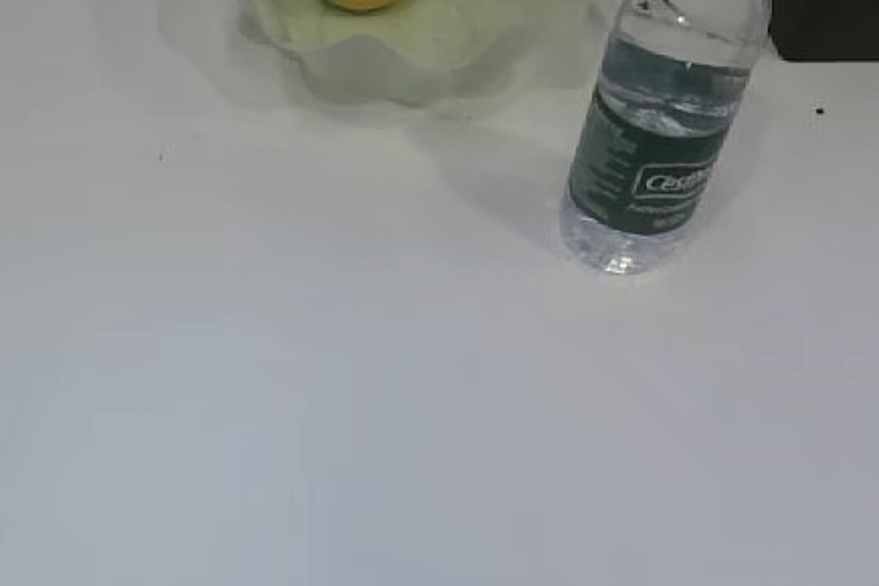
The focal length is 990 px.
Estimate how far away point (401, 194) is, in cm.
49.2
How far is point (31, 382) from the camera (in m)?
0.414
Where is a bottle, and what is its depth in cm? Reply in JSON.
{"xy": [659, 132], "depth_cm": 40.1}
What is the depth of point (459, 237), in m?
0.477
